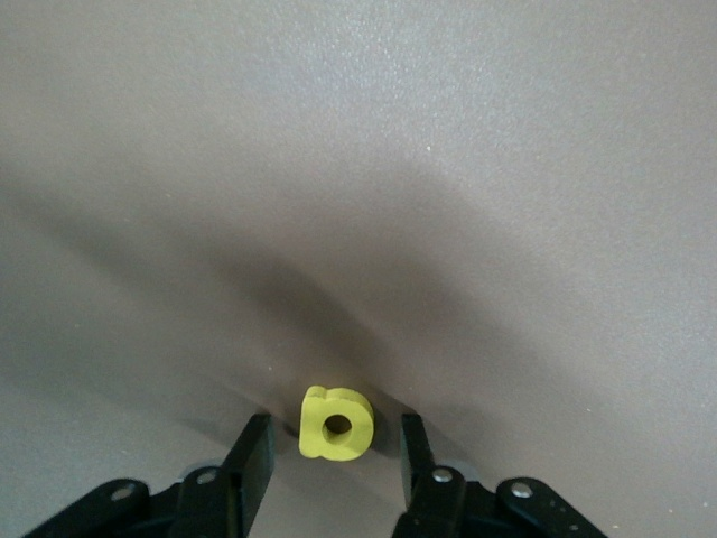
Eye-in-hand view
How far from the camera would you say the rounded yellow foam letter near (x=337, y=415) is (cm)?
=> It's roughly 15.3cm from the lens.
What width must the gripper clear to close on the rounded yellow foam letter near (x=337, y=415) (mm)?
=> Best guess: 25mm.
